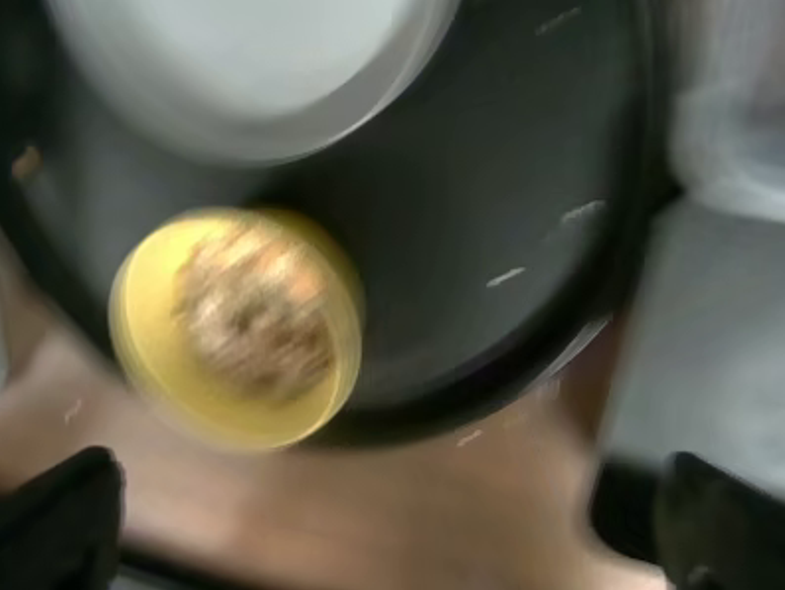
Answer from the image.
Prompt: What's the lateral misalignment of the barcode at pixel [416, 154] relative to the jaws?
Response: Barcode not found.

Prompt: Relative to the gripper, is the yellow bowl at pixel [234, 329] on the left? (yes/no)
Response: Yes.

